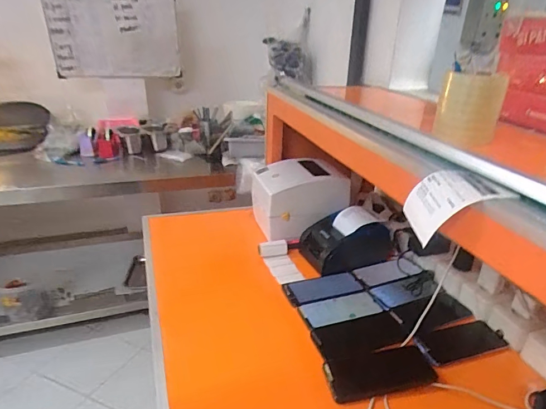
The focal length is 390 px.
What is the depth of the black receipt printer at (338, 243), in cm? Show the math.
Opposite edges: (301, 254), (389, 229)
Actual span ≈ 21.5 cm
Span in pixels = √((389 − 301)² + (254 − 229)²) = 91 px
Depth = focal length × actual span / span in pixels = 390 × 21.5 / 91 = 92.1 cm
